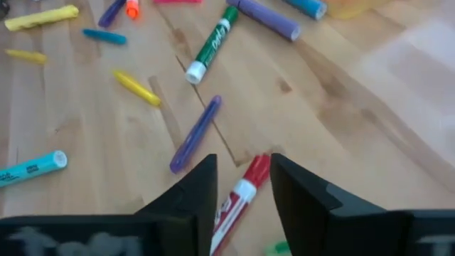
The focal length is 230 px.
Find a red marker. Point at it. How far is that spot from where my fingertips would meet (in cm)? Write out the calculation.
Where the fingertips would meet: pixel (248, 165), depth ≈ 10.9 cm
Red marker: pixel (240, 195), depth ≈ 18.1 cm
Forward = object depth - fingertip depth = 18.1 - 10.9 = 7.2 cm
Right of the fingertips ≈ 0.1 cm
Down from the fingertips ≈ 3.6 cm
Distance = sqrt(forward^2 + right^2 + down^2) = sqrt(7.2^2 + 0.1^2 + 3.6^2) = 8.1 cm
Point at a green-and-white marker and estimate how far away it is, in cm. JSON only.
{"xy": [211, 43], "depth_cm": 26.6}
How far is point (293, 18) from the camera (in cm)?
28.5
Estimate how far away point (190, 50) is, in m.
0.29
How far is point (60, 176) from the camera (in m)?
0.23
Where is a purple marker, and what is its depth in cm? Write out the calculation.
Pixel: (195, 132)
Opposite edges: (172, 172), (220, 96)
Span in the image = sqrt((220 - 172)^2 + (172 - 96)^2) = 90 px
Actual span ≈ 9.0 cm
Depth = focal length * actual span / span in the image = 230 * 9.0 / 90 = 23.0 cm
